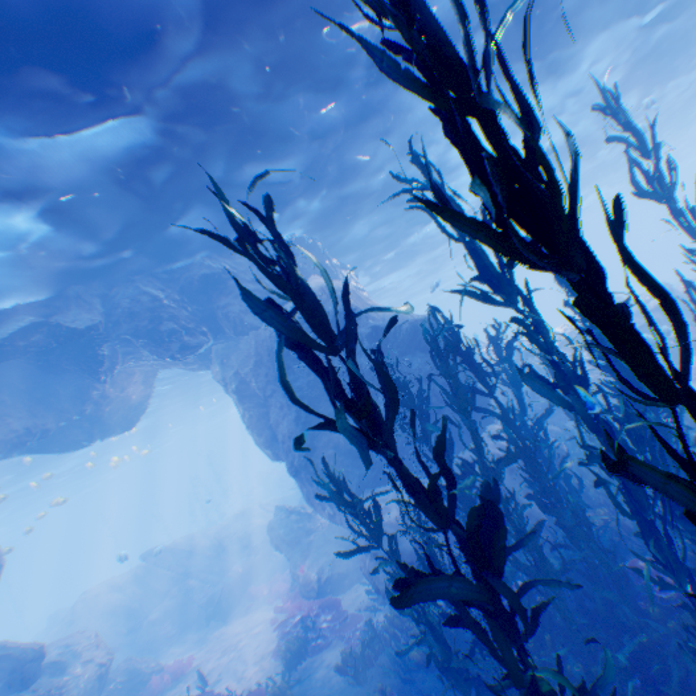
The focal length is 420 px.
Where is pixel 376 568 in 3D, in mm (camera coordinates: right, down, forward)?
(414, 3106, 5817)

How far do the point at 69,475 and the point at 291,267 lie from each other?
172 feet

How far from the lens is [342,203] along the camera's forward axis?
1611 centimetres

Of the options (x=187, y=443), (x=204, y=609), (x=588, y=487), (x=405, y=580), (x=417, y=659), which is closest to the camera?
(x=405, y=580)

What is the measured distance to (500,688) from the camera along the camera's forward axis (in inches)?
124

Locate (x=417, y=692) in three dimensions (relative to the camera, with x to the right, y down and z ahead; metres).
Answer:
(1.54, 7.56, 8.88)

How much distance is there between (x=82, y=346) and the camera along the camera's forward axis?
43.1ft

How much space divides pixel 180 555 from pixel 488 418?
21.7 meters

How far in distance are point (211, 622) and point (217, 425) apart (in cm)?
5538

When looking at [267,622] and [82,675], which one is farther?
[267,622]

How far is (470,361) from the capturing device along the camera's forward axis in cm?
730

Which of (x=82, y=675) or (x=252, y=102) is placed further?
(x=82, y=675)

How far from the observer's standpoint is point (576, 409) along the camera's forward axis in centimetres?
495

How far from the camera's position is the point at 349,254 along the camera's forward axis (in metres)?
22.3

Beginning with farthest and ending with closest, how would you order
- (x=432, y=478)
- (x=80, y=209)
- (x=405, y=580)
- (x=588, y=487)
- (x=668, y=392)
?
(x=588, y=487) → (x=80, y=209) → (x=405, y=580) → (x=432, y=478) → (x=668, y=392)

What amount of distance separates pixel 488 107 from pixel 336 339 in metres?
1.92

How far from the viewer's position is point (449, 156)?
16850 millimetres

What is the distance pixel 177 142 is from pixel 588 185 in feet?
126

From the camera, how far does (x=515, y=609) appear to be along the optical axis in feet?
10.7

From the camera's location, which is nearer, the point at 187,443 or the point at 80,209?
the point at 80,209

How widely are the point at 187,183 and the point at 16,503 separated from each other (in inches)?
1954

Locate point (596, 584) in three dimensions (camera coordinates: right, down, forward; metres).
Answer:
(4.30, 4.09, 6.87)

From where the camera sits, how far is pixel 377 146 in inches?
533
